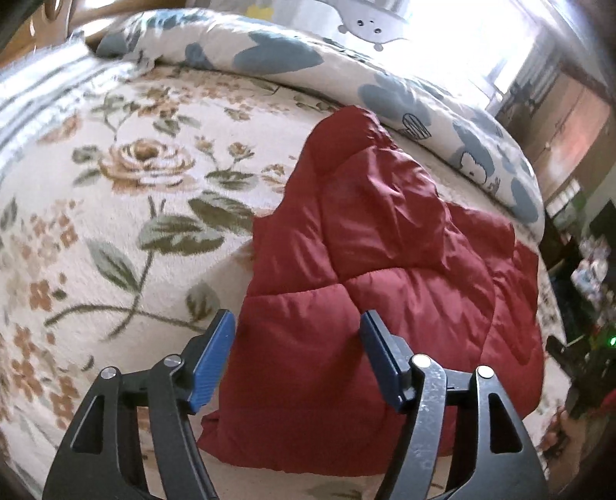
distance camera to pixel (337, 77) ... 18.7 inches
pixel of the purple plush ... No purple plush in this image
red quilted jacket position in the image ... (385, 277)
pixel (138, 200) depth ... 8.5 inches
